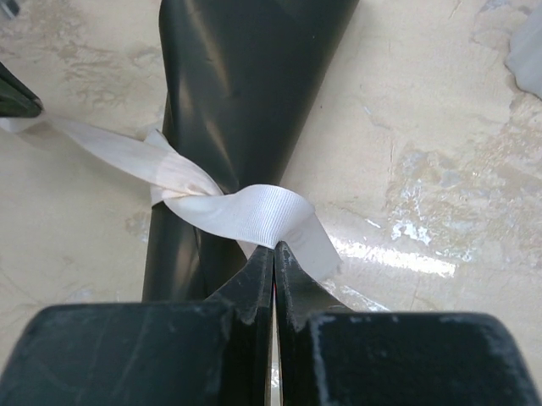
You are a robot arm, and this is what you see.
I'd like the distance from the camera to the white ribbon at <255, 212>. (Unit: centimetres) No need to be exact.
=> 15
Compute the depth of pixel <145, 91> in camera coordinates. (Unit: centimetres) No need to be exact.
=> 31
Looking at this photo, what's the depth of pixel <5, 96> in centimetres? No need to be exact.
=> 23
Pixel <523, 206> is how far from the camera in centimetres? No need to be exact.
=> 26
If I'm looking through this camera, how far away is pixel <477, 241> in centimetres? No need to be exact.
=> 25
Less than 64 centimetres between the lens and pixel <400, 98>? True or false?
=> true
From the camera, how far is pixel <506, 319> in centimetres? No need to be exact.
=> 24
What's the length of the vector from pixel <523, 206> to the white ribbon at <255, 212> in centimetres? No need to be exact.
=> 23
